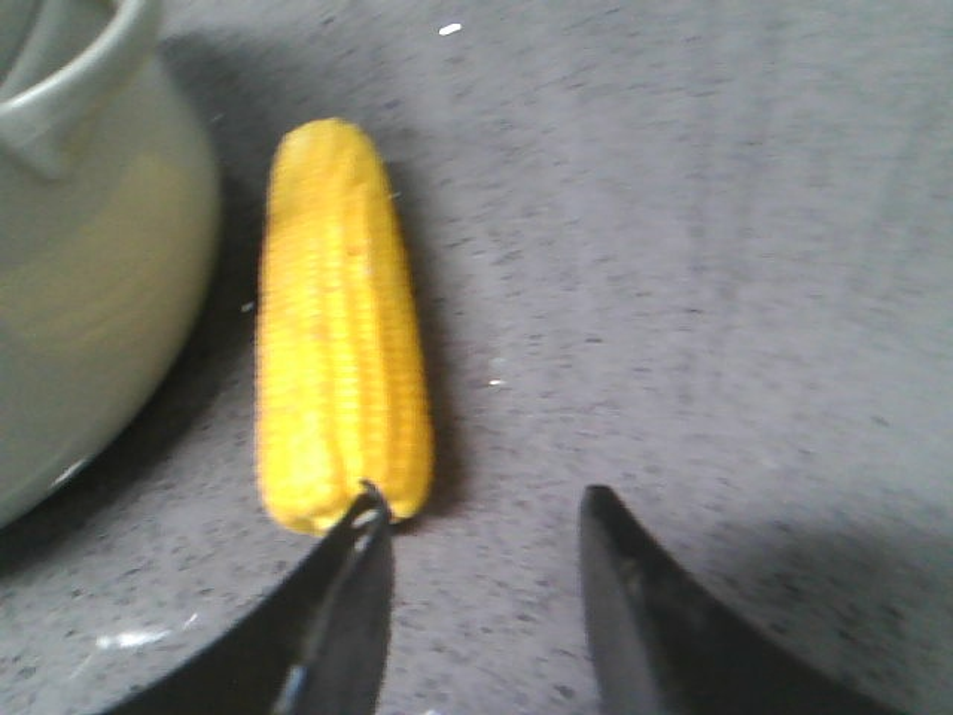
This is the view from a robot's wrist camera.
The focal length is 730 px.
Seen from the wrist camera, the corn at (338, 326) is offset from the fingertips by 4.3 centimeters to the left.
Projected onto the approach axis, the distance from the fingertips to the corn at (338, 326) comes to 11.0 centimeters.
